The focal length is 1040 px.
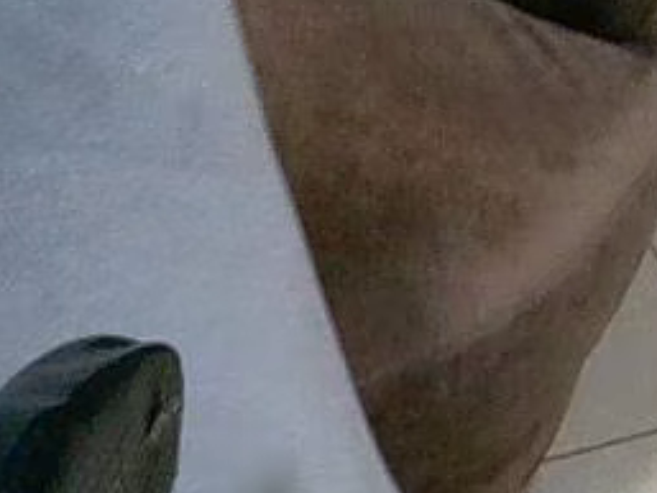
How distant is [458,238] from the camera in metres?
0.410

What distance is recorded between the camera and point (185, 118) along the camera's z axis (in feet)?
0.560

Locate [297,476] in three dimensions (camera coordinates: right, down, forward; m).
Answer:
(-0.005, 0.042, 0.191)

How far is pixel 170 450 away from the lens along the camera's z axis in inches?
4.25

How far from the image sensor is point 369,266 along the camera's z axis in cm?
39.8

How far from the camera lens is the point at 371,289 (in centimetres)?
39.6

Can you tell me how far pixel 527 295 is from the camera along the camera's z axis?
0.427 meters

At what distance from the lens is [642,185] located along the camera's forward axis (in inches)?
18.91

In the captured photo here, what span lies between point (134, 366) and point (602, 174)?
0.388 meters

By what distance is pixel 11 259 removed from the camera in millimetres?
143

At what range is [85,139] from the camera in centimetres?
15.5

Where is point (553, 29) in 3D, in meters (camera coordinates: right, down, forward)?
(0.106, -0.103, 0.491)

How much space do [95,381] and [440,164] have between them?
13.55 inches

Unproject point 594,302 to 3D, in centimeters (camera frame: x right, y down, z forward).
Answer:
(12.7, 2.7, 49.1)

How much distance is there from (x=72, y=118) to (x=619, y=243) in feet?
1.218

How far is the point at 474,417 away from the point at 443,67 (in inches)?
6.11

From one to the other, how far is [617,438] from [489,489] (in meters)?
0.237
